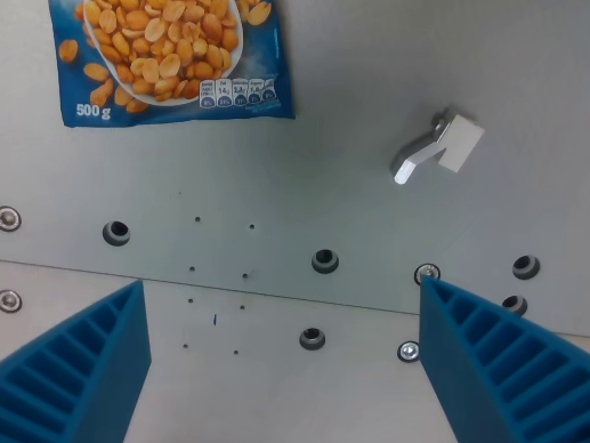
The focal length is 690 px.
As the crow flies, the surface at column 470, row 102 to the surface at column 250, row 383 is 24.7 centimeters.
The distance from the surface at column 140, row 410 to the small white bracket seen at column 439, row 144 is 28.6 centimeters.
The distance from the surface at column 454, row 198 to the grey metal plate seen at column 364, row 80 is 9.8 centimeters.
